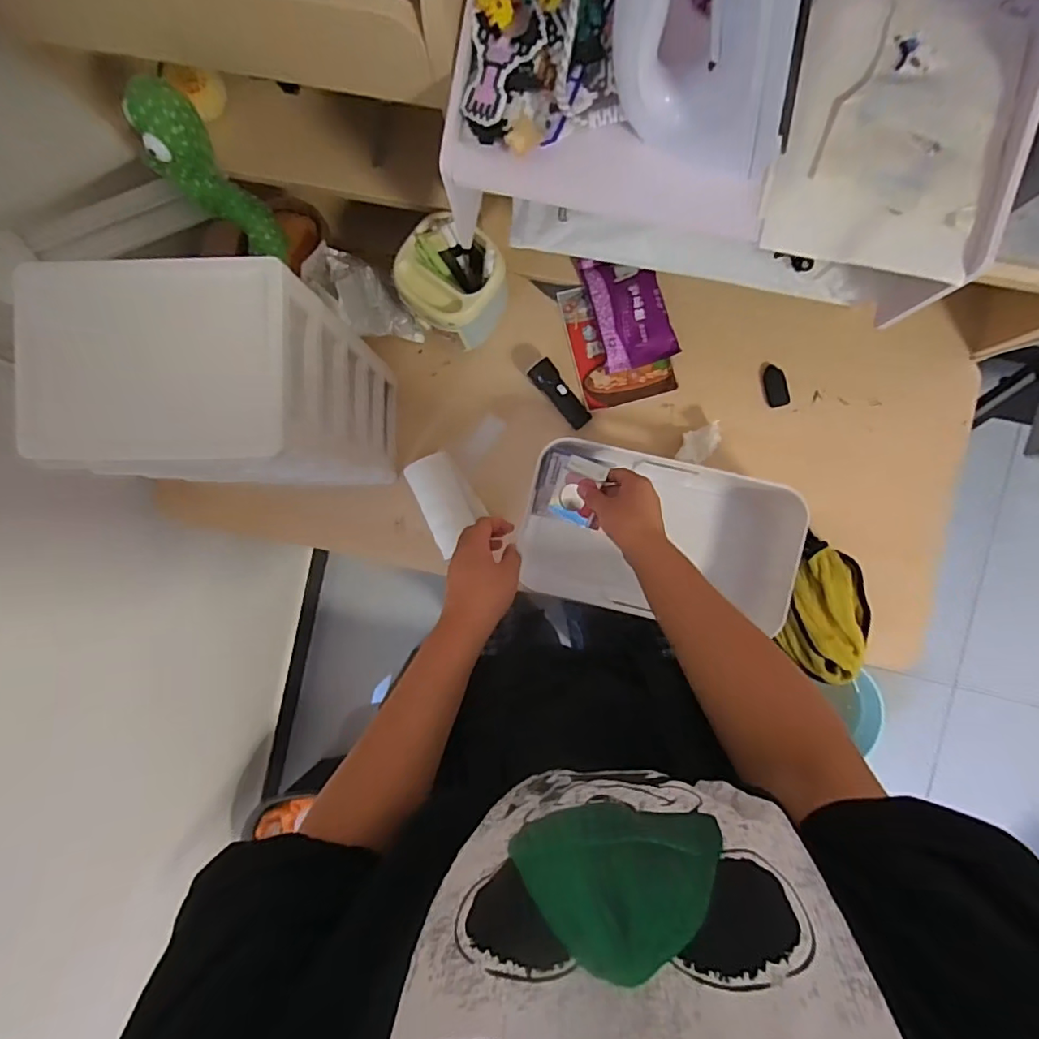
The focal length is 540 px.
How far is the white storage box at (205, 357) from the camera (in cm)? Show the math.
Endpoints: (14, 376), (392, 376)
Real size ≈ 36.6 cm
Size in pixels = 392 - 14 = 378 px
Distance = focal length * real size / size in pixels = 540 * 36.6 / 378 = 52.3 cm
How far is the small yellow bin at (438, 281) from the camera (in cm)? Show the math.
Endpoints: (399, 248), (504, 311)
Real size ≈ 13.9 cm
Size in pixels = sqrt((504 - 399)^2 + (311 - 248)^2) = 122 px
Distance = focal length * real size / size in pixels = 540 * 13.9 / 122 = 61.5 cm
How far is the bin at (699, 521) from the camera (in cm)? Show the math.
Endpoints: (527, 510), (798, 572)
Real size ≈ 32.6 cm
Size in pixels = sqrt((798 - 527)^2 + (572 - 510)^2) = 278 px
Distance = focal length * real size / size in pixels = 540 * 32.6 / 278 = 63.3 cm
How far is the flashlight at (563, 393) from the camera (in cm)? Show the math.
Endpoints: (535, 363), (583, 427)
Real size ≈ 9.8 cm
Size in pixels = sqrt((583 - 535)^2 + (427 - 363)^2) = 80 px
Distance = focal length * real size / size in pixels = 540 * 9.8 / 80 = 66.2 cm
